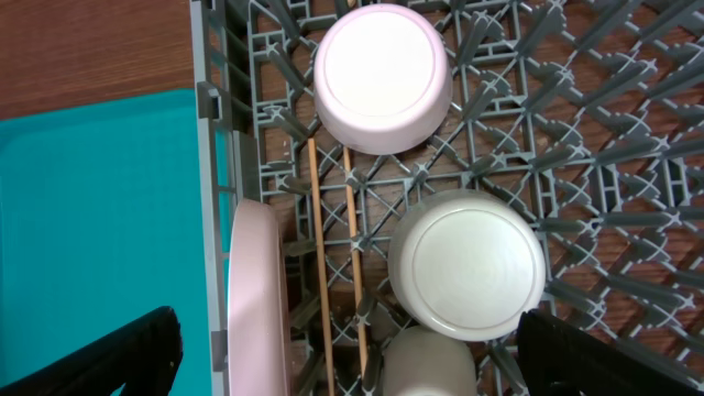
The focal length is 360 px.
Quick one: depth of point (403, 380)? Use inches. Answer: 9.3
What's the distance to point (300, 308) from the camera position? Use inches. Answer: 11.2
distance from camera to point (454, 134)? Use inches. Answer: 12.9
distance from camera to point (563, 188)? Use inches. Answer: 12.1
